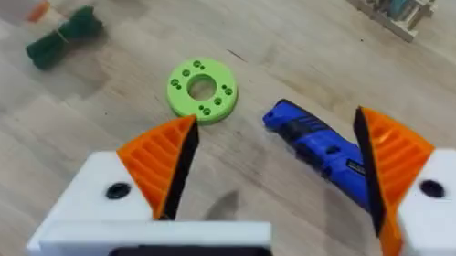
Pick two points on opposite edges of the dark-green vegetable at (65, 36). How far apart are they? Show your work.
Real span ≈ 9.4 cm
Edge pixels: (32, 59), (95, 16)
Span in pixels = sqrt((95 - 32)^2 + (59 - 16)^2) = 76 px
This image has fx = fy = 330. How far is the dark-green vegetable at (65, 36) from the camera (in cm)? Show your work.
Distance = focal length * real span / span in pixels = 330 * 9.4 / 76 = 40.8 cm
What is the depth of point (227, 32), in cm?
49.0
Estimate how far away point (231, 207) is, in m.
0.389
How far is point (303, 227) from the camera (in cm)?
38.9
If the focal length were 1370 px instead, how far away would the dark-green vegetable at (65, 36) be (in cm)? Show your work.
Distance = focal length * real span / span in pixels = 1370 * 9.4 / 76 = 169.4 cm
